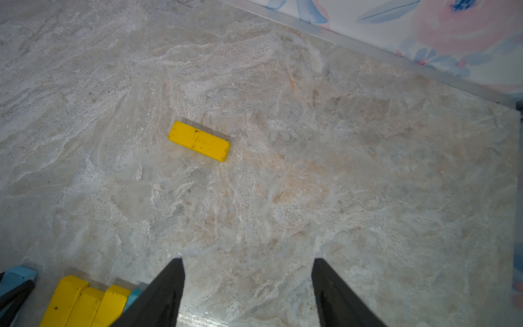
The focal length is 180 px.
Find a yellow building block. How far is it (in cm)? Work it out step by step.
Location: (82, 315)
Edge pixels: (74, 305), (95, 314)
Apparent size = √((95 − 74)² + (314 − 305)²) = 23 px
Real size ≈ 3.0 cm
Depth = focal length × real size / apparent size = 180 × 3.0 / 23 = 23.5 cm
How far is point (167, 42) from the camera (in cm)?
32.1
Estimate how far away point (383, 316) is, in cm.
26.4
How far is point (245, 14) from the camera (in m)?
0.340
